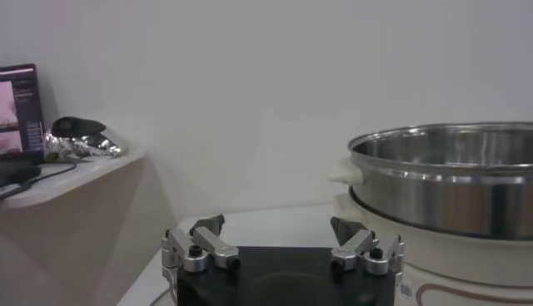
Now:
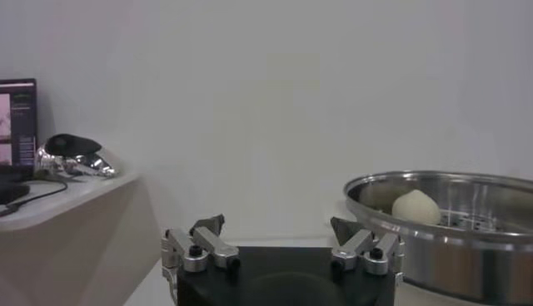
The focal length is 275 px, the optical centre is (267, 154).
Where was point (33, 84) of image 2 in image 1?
[33, 69]
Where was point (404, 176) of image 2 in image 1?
[410, 131]
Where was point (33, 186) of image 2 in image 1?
[44, 168]
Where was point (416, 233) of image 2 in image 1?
[425, 176]
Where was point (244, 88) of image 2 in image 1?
[243, 57]
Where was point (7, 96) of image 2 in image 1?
[9, 83]
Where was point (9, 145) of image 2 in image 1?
[17, 132]
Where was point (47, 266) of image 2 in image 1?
[67, 247]
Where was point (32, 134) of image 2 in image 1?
[37, 119]
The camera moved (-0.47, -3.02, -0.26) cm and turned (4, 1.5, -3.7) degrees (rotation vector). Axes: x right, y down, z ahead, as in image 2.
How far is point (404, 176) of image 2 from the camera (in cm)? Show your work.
In image 1: (410, 131)
Lens distortion: small
Without the rotation = (410, 131) rotated by (-4, -1.5, 3.7) degrees = (401, 159)
Shift in y = 159 - 176 = -17 px
Pixels from centre = 159 - 154 = 5 px
Depth = (focal length × move down - pixels from centre × move ahead) / shift = (275 × (-3.02) - 5 × (-0.26)) / (-17) = (-830.5 - (-1.3)) / (-17) = -829.2 / (-17) = 48.8 cm
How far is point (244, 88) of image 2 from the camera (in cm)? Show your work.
In image 1: (243, 57)
Lens distortion: small
Without the rotation = (243, 57) rotated by (-4, -1.5, 3.7) degrees = (242, 76)
Shift in y = 76 - 88 = -12 px
Pixels from centre = 76 - 154 = -78 px
Depth = (focal length × move down - pixels from centre × move ahead) / shift = (275 × (-3.02) - (-78) × (-0.26)) / (-12) = (-830.5 - 20.28) / (-12) = -850.78 / (-12) = 70.9 cm
